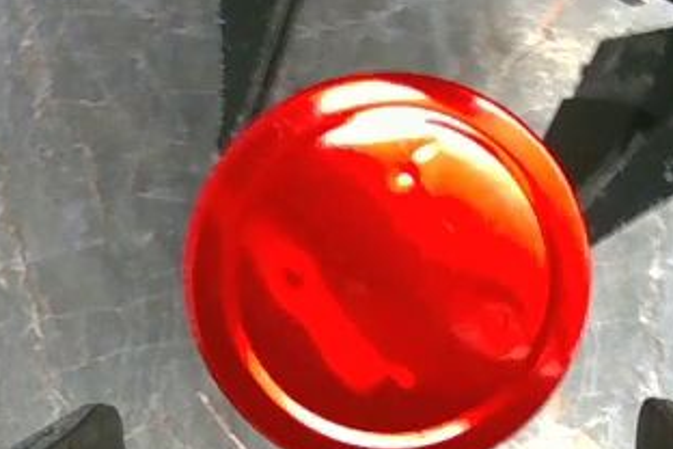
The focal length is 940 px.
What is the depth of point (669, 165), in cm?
16.8
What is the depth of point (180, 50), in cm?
26.5
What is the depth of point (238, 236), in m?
0.14
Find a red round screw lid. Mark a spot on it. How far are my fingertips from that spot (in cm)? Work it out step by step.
Where the fingertips would meet: at (375, 422), depth ≈ 14.9 cm
Red round screw lid: at (389, 236), depth ≈ 14.0 cm
Forward = object depth - fingertip depth = 14.0 - 14.9 = -0.9 cm
Right of the fingertips ≈ 0.2 cm
Down from the fingertips ≈ -2.9 cm
Straight-line distance = √(forward² + right² + down²) = √((-0.9)² + 0.2² + (-2.9)²) = 3.0 cm
